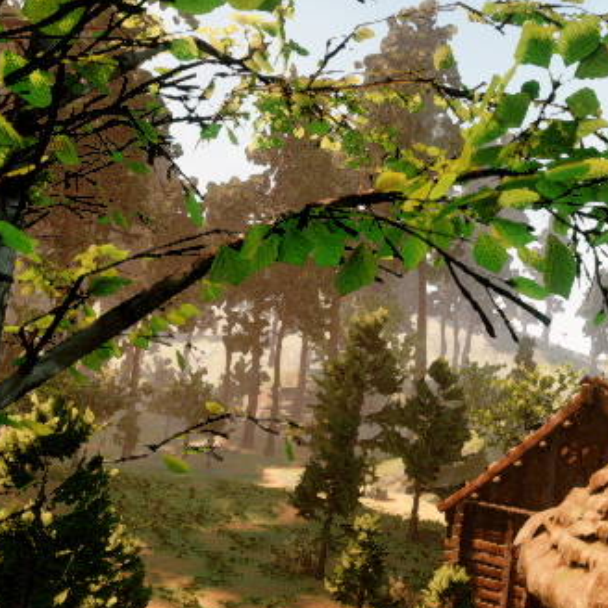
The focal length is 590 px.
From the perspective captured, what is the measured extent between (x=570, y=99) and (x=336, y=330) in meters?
54.5

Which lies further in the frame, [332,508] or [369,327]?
[369,327]

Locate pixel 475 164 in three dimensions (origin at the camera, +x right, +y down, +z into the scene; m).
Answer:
(1.45, -1.16, 4.80)

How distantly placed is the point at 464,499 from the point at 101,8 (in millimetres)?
19108

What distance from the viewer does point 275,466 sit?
157 ft

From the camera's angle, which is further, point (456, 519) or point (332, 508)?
point (332, 508)

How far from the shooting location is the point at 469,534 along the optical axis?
61.0ft

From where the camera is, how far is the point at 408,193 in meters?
4.93

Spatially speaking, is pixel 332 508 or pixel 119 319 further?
pixel 332 508

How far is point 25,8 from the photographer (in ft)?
10.2

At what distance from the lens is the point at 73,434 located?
930cm

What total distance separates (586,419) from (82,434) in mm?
14617

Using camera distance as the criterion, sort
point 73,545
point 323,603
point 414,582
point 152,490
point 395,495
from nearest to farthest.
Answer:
point 73,545 → point 323,603 → point 414,582 → point 152,490 → point 395,495

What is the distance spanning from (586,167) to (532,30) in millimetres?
2236

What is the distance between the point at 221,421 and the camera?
43972 millimetres

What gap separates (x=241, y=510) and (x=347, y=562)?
16031 millimetres

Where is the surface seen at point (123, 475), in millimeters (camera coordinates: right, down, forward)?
(-9828, 9705, 34933)

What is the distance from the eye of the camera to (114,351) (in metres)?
7.25

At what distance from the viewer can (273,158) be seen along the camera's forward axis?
61.7 meters

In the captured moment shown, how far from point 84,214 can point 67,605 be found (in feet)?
113

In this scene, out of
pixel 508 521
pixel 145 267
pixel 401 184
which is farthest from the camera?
pixel 145 267

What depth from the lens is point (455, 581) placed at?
11.4 m

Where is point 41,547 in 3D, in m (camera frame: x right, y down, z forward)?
(-3.67, 3.52, 9.07)
